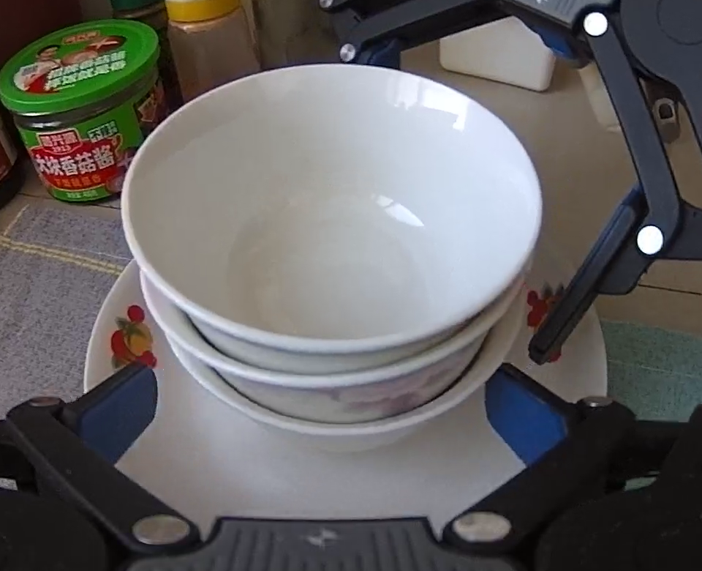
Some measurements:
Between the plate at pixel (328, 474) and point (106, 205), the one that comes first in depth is the plate at pixel (328, 474).
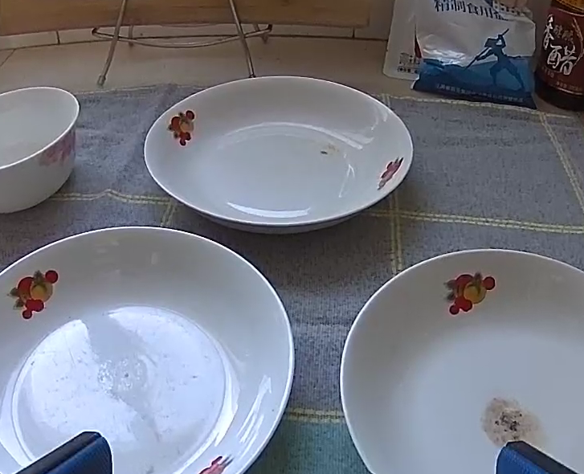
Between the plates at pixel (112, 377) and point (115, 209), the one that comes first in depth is the plates at pixel (112, 377).
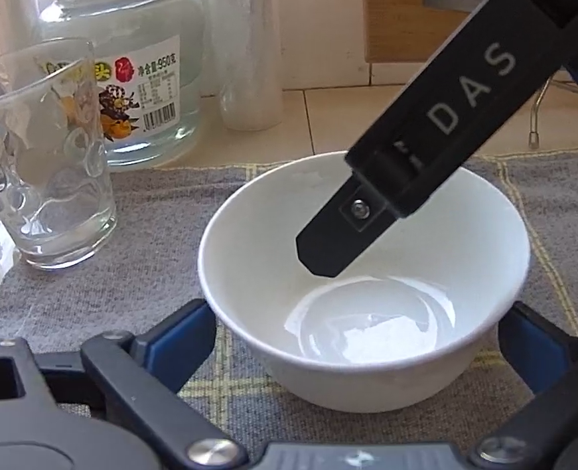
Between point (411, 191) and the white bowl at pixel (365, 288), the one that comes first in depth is point (411, 191).
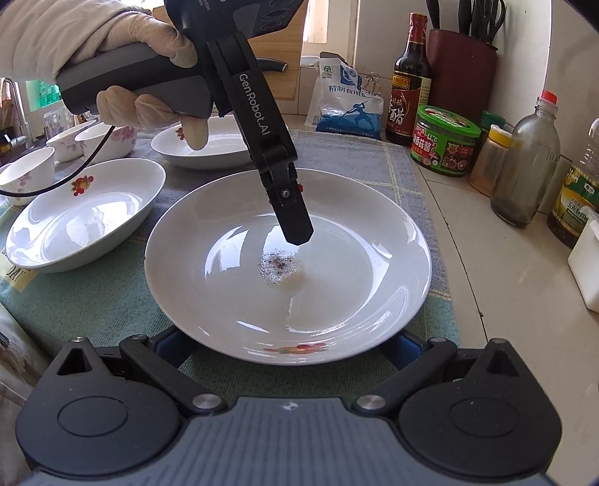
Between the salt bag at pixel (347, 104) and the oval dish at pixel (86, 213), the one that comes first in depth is the oval dish.
